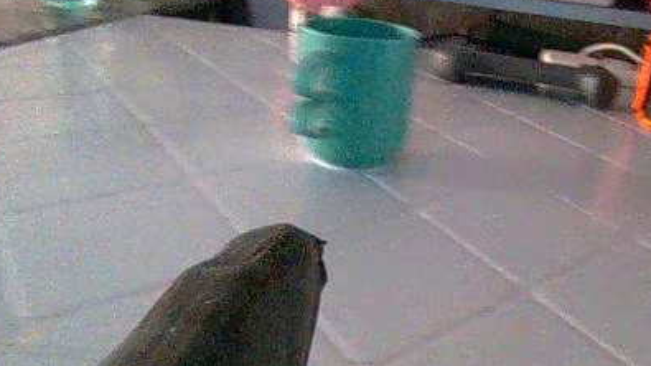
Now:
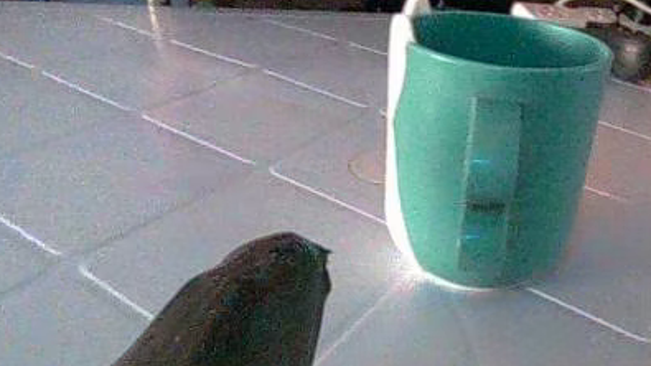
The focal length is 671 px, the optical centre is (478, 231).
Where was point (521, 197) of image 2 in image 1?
[345, 108]
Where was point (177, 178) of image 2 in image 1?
[227, 107]
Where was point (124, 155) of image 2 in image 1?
[209, 94]
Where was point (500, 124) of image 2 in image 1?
[329, 64]
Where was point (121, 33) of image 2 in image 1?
[259, 44]
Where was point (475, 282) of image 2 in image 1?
[333, 161]
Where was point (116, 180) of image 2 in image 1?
[196, 103]
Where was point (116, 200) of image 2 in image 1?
[189, 109]
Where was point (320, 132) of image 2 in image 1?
hidden
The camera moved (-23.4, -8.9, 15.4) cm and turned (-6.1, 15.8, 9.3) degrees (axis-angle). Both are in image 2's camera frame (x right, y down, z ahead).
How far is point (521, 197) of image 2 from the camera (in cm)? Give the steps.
Match in image 1: (345, 108)
Lens distortion: small
With the camera's turn undone = (345, 108) rotated by (6.1, -15.8, -9.3) degrees = (102, 58)
Parallax in x = 102 - 521 = -419 px
Pixels from centre = 102 - 478 = -376 px
Depth = (focal length * move right - pixels from centre * move ahead) / parallax = (671 * (-23.4) - (-376) * 15.4) / (-419) = (-15701.4 - (-5790.4)) / (-419) = -9911 / (-419) = 23.7 cm
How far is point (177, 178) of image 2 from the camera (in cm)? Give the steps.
Match in image 1: (227, 107)
Lens distortion: small
With the camera's turn undone = (227, 107) rotated by (6.1, -15.8, -9.3) degrees = (-53, 71)
Parallax in x = -53 - 177 = -230 px
Pixels from centre = -53 - 478 = -531 px
Depth = (focal length * move right - pixels from centre * move ahead) / parallax = (671 * (-23.4) - (-531) * 15.4) / (-230) = (-15701.4 - (-8177.4)) / (-230) = -7524 / (-230) = 32.7 cm
